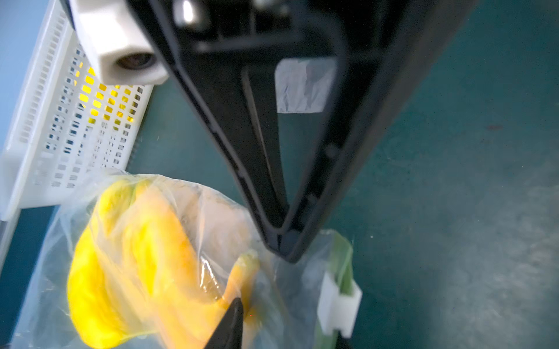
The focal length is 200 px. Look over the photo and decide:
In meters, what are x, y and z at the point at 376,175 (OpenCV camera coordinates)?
(0.063, -0.003, 0.124)

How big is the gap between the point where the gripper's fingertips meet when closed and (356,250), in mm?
59

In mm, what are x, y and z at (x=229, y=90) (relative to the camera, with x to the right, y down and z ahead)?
(-15, -27, 62)

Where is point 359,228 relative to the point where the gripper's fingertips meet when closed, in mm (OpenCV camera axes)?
(53, -22, 29)

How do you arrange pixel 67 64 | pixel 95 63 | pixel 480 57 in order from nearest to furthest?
1. pixel 95 63
2. pixel 480 57
3. pixel 67 64

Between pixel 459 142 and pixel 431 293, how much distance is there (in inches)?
3.04

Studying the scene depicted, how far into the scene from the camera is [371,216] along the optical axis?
0.401ft

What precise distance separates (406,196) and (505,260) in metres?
0.05

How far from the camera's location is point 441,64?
0.12 meters

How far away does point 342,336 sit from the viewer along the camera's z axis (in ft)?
0.22

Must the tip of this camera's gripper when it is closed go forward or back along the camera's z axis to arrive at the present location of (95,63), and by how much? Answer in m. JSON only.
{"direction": "back", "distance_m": 0.019}

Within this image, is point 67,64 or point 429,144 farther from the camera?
point 67,64

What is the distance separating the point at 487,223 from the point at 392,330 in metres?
0.07

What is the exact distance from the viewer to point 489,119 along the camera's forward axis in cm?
10.1

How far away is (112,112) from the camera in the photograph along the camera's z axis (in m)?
0.26

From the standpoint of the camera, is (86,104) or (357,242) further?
(86,104)

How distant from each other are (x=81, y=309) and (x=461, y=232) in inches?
9.72

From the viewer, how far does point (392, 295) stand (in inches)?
4.36

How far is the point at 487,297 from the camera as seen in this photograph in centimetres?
9.2

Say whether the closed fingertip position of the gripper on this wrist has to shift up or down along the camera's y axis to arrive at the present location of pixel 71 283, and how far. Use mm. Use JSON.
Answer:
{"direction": "down", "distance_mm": 21}

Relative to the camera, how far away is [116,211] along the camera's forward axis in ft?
0.49

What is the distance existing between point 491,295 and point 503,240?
0.99 inches

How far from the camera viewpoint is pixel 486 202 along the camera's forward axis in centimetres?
9.7

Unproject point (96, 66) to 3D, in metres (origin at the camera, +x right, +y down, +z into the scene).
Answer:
(-0.071, -0.042, 0.077)

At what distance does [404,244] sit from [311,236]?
0.247ft

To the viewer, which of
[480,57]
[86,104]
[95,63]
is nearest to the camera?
[95,63]

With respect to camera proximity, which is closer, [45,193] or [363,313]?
[363,313]
